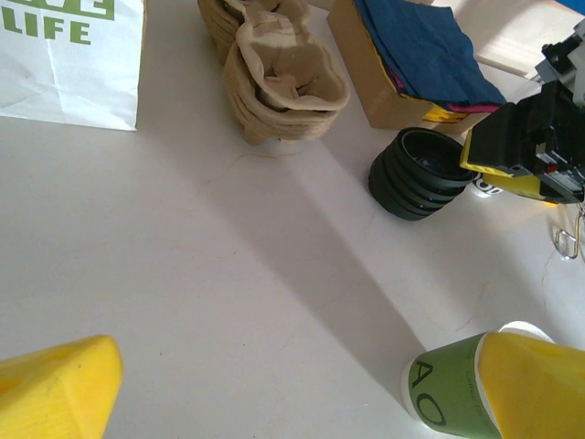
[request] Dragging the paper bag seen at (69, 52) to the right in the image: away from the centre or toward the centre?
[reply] toward the centre
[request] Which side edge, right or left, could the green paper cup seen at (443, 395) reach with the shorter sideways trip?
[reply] right
